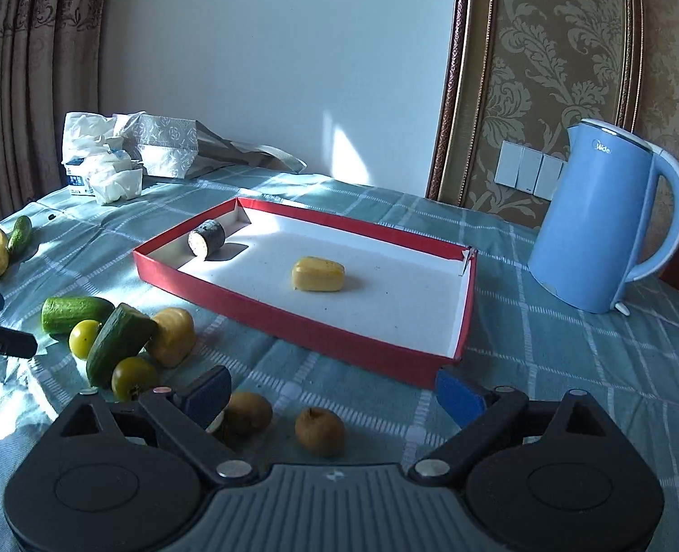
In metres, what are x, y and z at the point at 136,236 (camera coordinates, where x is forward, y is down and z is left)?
(0.390, -0.055, 0.270)

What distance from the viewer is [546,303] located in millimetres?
355

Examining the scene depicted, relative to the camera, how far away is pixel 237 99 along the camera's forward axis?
0.806 m

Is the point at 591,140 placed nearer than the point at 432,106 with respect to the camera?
Yes

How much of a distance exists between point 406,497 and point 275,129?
898 millimetres

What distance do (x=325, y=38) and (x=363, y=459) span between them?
0.819 metres

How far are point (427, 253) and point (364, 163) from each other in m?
0.475

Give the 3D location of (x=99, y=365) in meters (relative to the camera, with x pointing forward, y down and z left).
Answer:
(0.188, 0.061, 0.169)

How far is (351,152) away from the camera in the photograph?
30.84 inches

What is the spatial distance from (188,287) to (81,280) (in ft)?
0.498

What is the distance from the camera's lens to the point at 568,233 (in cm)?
35.2

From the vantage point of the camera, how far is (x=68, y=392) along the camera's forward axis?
0.182 meters

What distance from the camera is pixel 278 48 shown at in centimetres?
70.1

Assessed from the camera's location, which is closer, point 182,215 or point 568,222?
point 568,222

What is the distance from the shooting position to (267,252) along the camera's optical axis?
379 millimetres

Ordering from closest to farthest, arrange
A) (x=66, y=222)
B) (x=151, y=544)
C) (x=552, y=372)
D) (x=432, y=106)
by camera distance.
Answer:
(x=151, y=544)
(x=552, y=372)
(x=66, y=222)
(x=432, y=106)

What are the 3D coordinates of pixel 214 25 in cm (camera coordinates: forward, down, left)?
(71.3, -71.1, 34.8)

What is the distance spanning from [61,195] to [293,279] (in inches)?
24.64

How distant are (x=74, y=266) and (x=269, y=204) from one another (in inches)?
10.55

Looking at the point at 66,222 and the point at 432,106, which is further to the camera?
the point at 432,106

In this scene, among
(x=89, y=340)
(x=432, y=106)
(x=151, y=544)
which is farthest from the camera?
(x=432, y=106)

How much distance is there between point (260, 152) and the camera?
66.3cm

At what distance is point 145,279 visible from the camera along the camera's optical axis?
305 mm
